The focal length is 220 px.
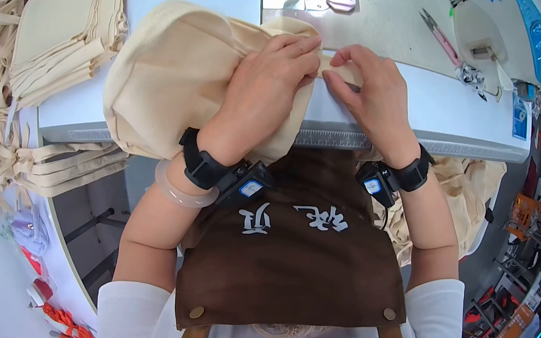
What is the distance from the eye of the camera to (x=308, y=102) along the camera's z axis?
0.255 m

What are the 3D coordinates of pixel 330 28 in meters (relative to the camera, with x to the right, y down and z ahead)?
(0.082, -0.180, 0.234)

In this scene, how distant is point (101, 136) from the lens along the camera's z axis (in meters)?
0.286

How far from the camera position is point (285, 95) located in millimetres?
189

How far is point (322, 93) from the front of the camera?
254mm

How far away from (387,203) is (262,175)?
0.178 metres

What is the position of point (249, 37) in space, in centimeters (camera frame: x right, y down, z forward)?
(-2.1, -14.6, 21.2)

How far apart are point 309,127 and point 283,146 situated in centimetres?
4.1

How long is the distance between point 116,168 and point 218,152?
0.553 metres

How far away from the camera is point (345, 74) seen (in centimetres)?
23.5

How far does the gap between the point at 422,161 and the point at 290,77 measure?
180 millimetres

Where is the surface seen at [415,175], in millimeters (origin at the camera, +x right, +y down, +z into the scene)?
(170, 9, 215)

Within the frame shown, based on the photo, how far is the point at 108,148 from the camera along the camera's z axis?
48.1 cm

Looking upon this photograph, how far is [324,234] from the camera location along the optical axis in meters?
0.238

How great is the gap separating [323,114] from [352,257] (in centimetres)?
16.9

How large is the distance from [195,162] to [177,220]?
0.080m

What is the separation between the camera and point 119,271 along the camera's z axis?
0.202 metres

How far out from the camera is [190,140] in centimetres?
20.4
